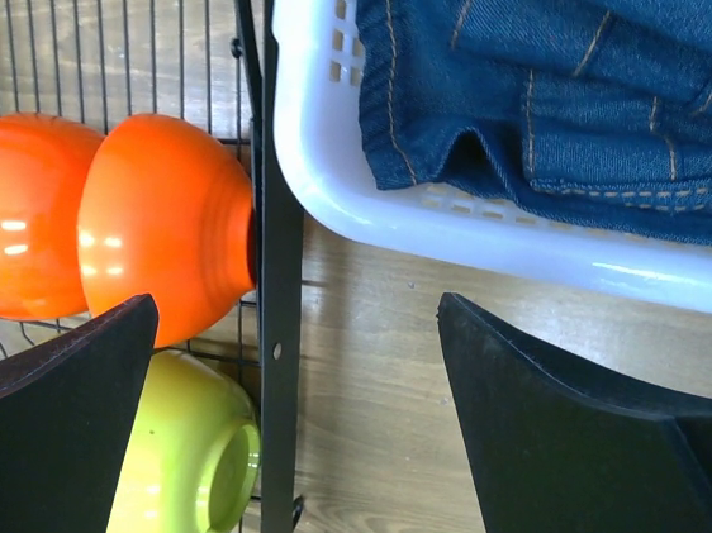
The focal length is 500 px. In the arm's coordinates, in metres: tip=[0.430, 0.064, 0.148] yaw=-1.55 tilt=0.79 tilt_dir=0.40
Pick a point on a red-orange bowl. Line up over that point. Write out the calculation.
Red-orange bowl: pixel (160, 238)
Going straight down, the gripper lands at: (388, 243)
Error right in the picture ≈ -0.068 m
Error up in the picture ≈ 0.014 m
Picture right, in the arm's axes = (cos(yaw), sin(yaw)) = (cos(-1.55), sin(-1.55)) = (0.021, -1.000)
Picture up, in the arm's axes = (-sin(yaw), cos(yaw)) = (1.000, 0.021)
Move = error right × picture right + error up × picture up = -0.068 × (0.021, -1.000) + 0.014 × (1.000, 0.021) = (0.013, 0.068) m
Goal = tip + move = (0.430, 0.064) + (0.013, 0.068) = (0.443, 0.132) m
Length of the move = √(0.013² + 0.068²) = 0.069 m
Lined up before the move (within 0.02 m)? 0.069 ≥ 0.02, so no
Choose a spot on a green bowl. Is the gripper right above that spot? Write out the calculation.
Green bowl: pixel (179, 453)
Going straight down, the gripper lands at: (388, 243)
Error right in the picture ≈ -0.077 m
Error up in the picture ≈ -0.087 m
Picture right, in the arm's axes = (cos(yaw), sin(yaw)) = (cos(-1.55), sin(-1.55)) = (0.021, -1.000)
Picture up, in the arm's axes = (-sin(yaw), cos(yaw)) = (1.000, 0.021)
Move = error right × picture right + error up × picture up = -0.077 × (0.021, -1.000) + (-0.087) × (1.000, 0.021) = (-0.089, 0.075) m
Goal = tip + move = (0.430, 0.064) + (-0.089, 0.075) = (0.341, 0.139) m
Length of the move = √((-0.089)² + 0.075²) = 0.116 m
Lined up (within 0.02 m)? 0.116 ≥ 0.02, so no
